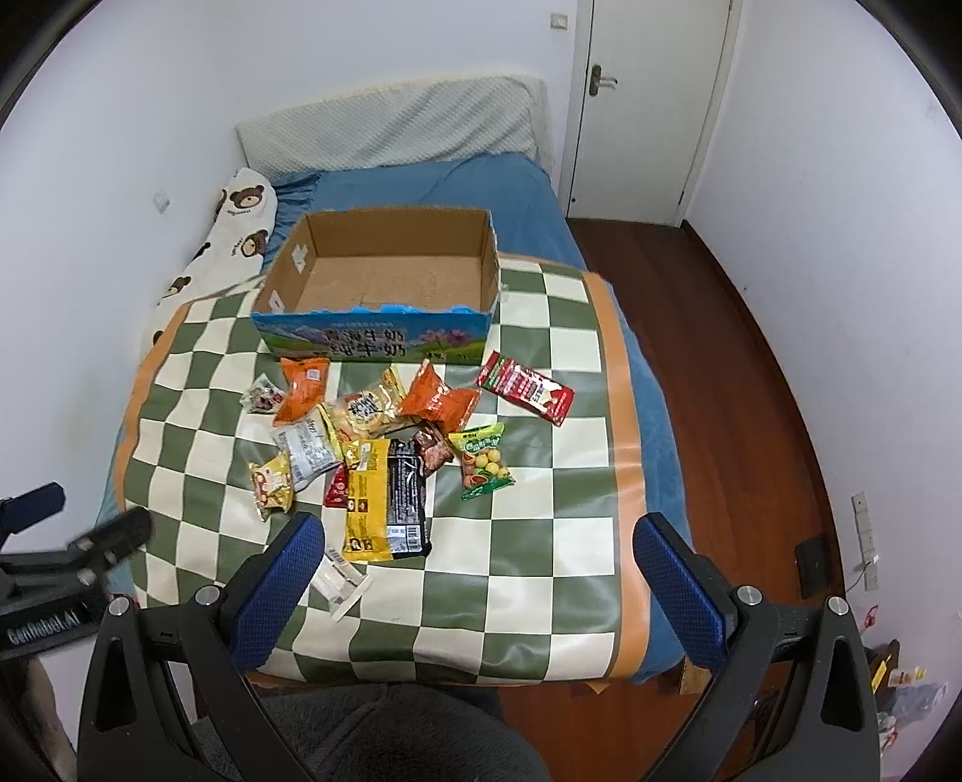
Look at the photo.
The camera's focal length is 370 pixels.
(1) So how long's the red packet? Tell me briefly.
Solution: About 5.6 inches.
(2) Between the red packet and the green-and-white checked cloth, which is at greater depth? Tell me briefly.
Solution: The red packet is further away.
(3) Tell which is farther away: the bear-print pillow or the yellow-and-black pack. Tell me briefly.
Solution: The bear-print pillow is further.
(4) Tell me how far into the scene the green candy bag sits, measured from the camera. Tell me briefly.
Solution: It's 19.6 inches away.
